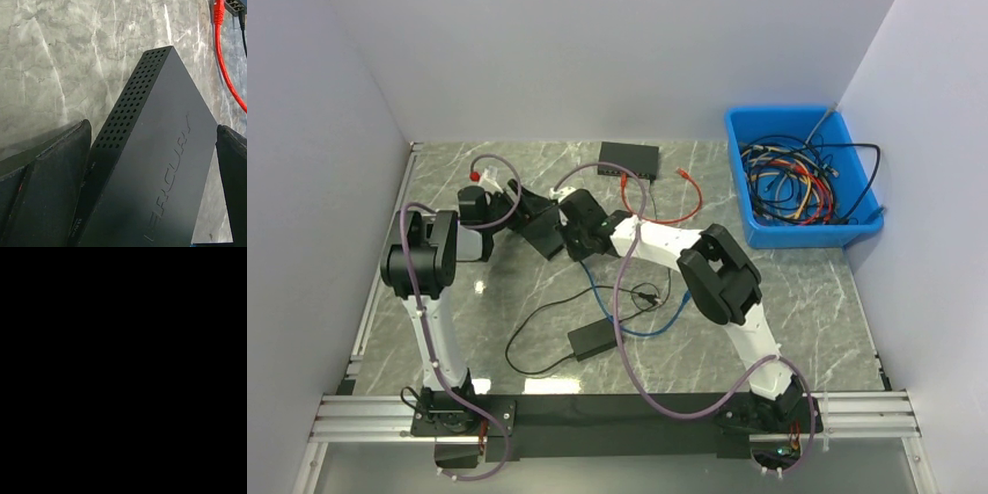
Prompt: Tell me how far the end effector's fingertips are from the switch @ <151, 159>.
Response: approx. 2.5 cm

